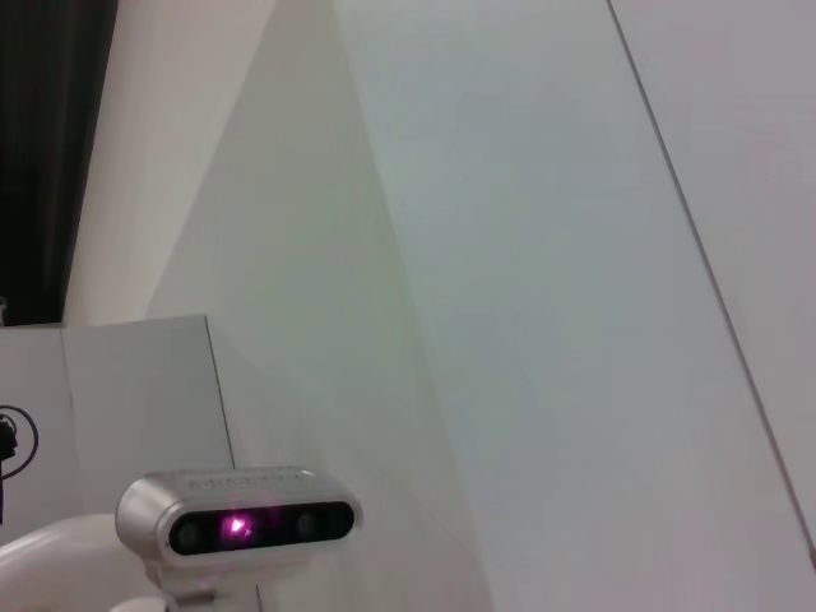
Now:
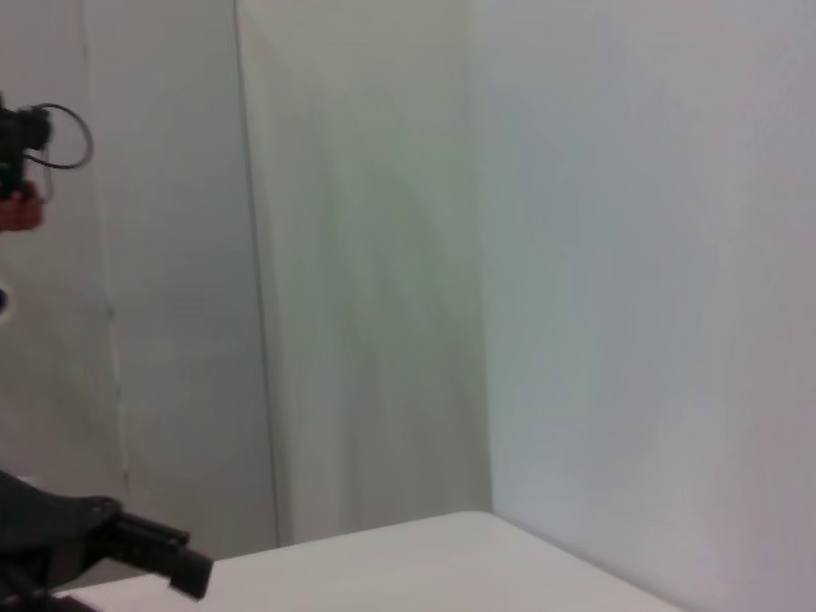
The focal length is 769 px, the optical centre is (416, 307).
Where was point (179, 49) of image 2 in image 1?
[169, 386]
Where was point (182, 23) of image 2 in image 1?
[171, 363]
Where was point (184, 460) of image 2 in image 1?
out of view
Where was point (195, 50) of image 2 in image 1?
[184, 384]
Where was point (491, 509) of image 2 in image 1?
out of view
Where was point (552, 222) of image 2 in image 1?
[545, 496]
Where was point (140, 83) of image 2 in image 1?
[136, 425]
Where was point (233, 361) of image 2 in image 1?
out of view
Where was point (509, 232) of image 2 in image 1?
[508, 511]
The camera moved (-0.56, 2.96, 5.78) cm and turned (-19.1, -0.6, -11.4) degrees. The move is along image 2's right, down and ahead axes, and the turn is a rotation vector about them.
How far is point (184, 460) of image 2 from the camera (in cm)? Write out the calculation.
In image 1: out of view, so can't triangulate
Estimated depth ≈ 152.6 cm
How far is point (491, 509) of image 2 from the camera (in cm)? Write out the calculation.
In image 1: out of view, so can't triangulate
Estimated depth ≈ 85.7 cm
